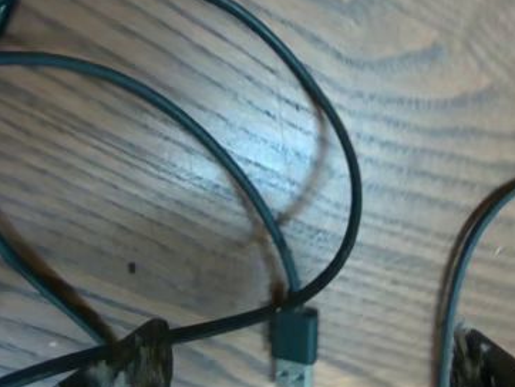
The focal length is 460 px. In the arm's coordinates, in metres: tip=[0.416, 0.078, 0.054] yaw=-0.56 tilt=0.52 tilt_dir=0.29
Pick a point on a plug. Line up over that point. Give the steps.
Plug: pixel (293, 326)
Spot straight below the gripper: (249, 272)
Gap right in the image ~ 0.012 m
Gap up in the image ~ -0.017 m
Image right, in the arm's axes = (cos(yaw), sin(yaw)) = (cos(-0.56), sin(-0.56)) = (0.847, -0.531)
Image up, in the arm's axes = (-sin(yaw), cos(yaw)) = (0.531, 0.847)
Move = gap right * image right + gap up * image up = 0.012 * (0.847, -0.531) + (-0.017) * (0.531, 0.847) = (0.001, -0.021) m
New position = tip + move = (0.416, 0.078) + (0.001, -0.021) = (0.417, 0.057) m
Distance to move = sqrt(0.001**2 + (-0.021)**2) = 0.021 m
Lined up before the move (within 0.02 m)? 0.021 >= 0.02, so no
